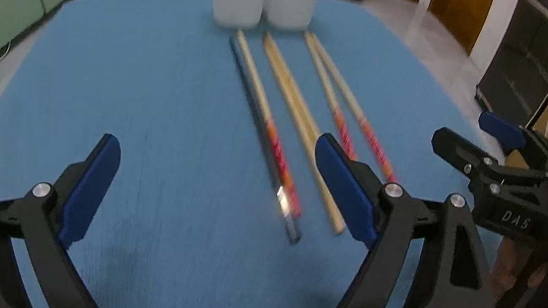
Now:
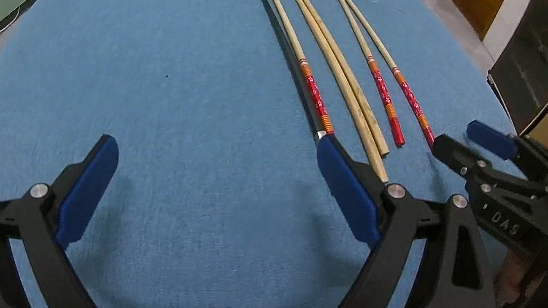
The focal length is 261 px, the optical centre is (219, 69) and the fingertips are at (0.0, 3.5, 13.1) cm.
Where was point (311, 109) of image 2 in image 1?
[273, 168]
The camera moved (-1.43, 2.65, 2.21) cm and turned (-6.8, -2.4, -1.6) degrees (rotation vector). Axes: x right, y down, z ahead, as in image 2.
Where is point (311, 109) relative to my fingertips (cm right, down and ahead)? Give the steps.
Same point in image 1: (273, 168)
Lens distortion: small
Without the rotation = (273, 168) rotated by (6.8, 2.4, 1.6) degrees = (280, 136)
Parallax in x = 280 - 311 = -31 px
Pixels from centre = 280 - 219 = 61 px
Depth = (focal length * move right - pixels from centre * move ahead) / parallax = (261 * (-1.43) - 61 * 2.21) / (-31) = (-373.23 - 134.81) / (-31) = -508.04 / (-31) = 16.4 cm
Right of the camera: about 6.1 cm
Down from the camera: about 2.6 cm
Offset = (right, down, depth) - fingertips = (6.1, 2.6, 16.4) - (0.0, 3.5, 13.1) = (6.1, -0.9, 3.3) cm
Is that point where the fingertips would close? no
